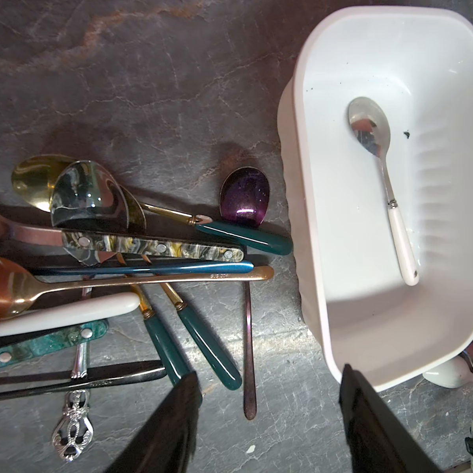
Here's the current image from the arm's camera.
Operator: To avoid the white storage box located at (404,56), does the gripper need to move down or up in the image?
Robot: down
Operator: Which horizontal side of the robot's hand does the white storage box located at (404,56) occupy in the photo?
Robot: right
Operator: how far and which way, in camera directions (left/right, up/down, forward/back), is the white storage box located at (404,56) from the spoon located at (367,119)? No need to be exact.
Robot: 25 mm to the right / 42 mm up / 16 mm back
